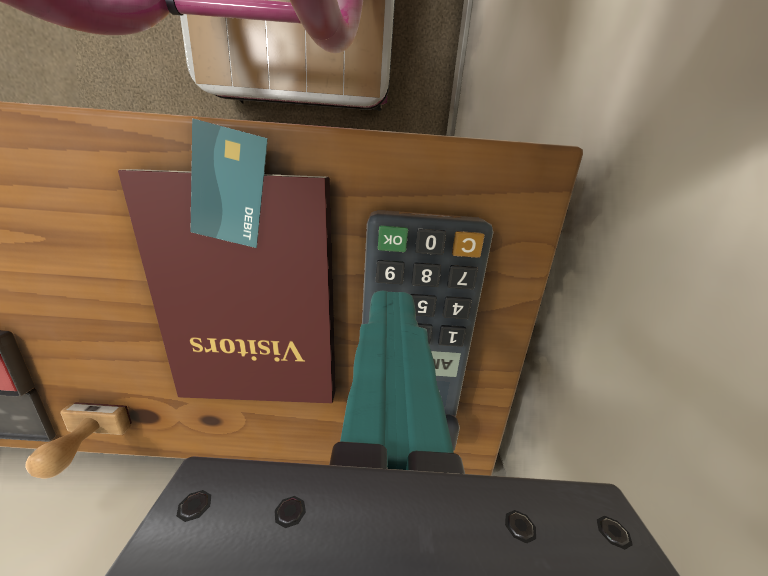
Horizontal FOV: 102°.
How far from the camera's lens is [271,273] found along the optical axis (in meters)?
0.269

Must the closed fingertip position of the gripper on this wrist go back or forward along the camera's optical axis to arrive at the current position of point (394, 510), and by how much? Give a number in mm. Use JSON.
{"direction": "back", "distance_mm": 117}

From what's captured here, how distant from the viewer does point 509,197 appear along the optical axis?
0.859 ft

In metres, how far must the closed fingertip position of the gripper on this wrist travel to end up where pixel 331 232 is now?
0.132

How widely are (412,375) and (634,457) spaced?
224 millimetres

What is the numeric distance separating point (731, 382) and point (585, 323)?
4.69 inches

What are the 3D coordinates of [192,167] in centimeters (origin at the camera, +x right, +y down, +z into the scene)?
(-14.5, -9.1, 23.7)

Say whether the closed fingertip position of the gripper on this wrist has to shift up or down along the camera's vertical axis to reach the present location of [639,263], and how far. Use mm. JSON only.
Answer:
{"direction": "up", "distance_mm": 27}

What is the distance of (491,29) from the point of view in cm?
62.9

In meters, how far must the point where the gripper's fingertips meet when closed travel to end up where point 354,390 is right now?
0.080

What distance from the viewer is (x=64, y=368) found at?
0.335 meters

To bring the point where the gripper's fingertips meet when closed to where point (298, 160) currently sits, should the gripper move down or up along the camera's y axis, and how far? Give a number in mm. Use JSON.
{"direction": "up", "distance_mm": 113}

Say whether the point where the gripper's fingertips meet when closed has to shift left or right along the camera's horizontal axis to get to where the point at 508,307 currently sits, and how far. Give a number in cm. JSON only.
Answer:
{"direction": "right", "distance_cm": 11.5}

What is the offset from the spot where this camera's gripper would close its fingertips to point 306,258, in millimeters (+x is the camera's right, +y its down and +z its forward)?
(-69, -34, 96)

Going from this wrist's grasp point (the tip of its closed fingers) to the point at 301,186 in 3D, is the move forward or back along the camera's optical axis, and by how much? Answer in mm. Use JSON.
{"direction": "forward", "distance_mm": 74}

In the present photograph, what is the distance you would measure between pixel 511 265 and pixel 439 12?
3.103ft

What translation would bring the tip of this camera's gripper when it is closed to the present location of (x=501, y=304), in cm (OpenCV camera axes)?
(10.8, 0.6, 13.1)

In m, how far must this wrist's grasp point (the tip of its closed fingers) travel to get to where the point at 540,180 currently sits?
0.181

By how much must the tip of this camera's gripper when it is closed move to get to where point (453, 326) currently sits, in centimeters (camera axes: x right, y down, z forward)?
(5.5, 2.3, 9.9)

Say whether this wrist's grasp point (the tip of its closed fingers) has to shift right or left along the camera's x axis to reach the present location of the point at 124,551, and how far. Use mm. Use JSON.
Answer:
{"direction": "left", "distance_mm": 40}
